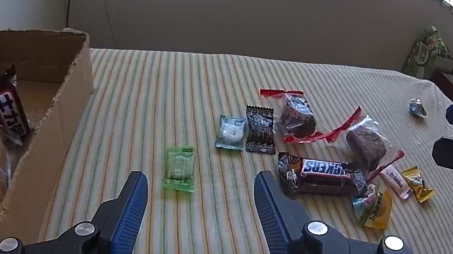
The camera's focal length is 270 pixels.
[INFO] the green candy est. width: 23 millimeters.
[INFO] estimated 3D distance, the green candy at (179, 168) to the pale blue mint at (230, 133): 62 millimeters.
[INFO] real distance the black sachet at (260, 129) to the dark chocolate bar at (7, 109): 217 millimeters.
